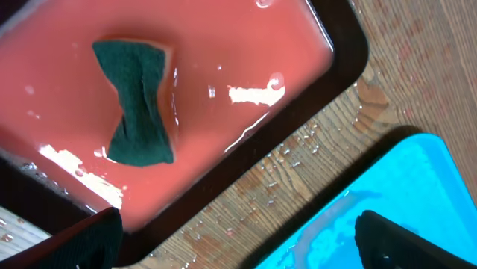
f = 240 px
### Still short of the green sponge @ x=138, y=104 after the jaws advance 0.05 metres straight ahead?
yep

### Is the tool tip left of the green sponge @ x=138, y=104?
nope

